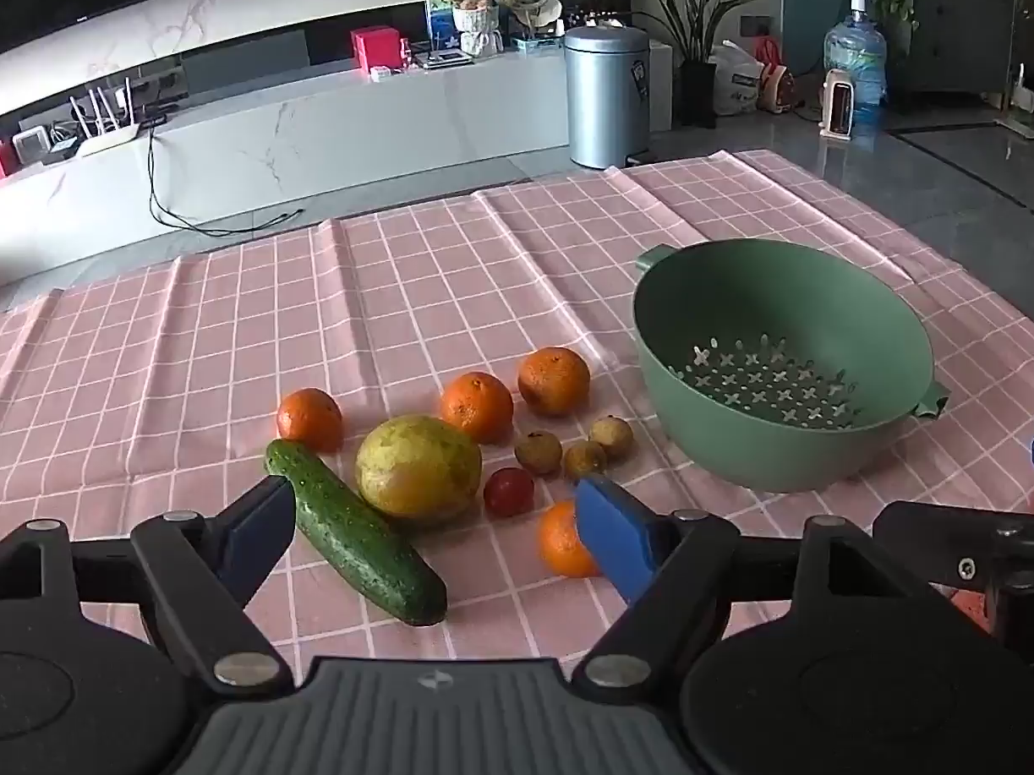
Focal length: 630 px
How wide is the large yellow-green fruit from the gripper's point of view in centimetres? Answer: 6.6 centimeters
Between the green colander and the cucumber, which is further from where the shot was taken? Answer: the green colander
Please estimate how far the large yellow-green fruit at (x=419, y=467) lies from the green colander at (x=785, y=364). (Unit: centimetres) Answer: 28.1 centimeters
